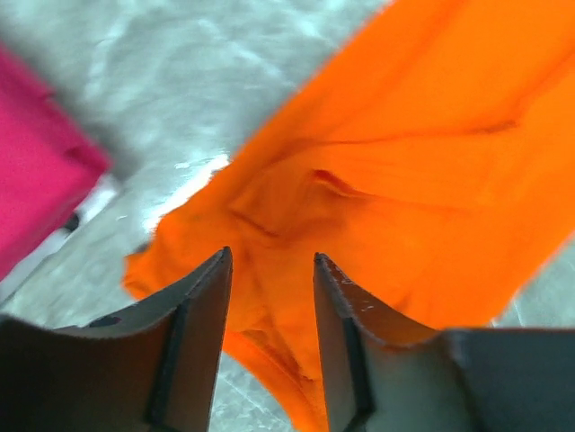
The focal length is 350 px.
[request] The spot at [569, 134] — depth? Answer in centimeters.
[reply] approx. 22.0 cm
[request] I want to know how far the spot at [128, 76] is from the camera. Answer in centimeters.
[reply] approx. 20.1 cm
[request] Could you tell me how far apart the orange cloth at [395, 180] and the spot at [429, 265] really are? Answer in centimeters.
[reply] approx. 6.1 cm
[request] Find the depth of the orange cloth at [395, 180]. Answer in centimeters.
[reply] approx. 21.1 cm
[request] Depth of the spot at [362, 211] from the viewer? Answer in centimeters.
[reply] approx. 21.5 cm
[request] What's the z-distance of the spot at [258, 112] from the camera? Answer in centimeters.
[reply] approx. 21.2 cm
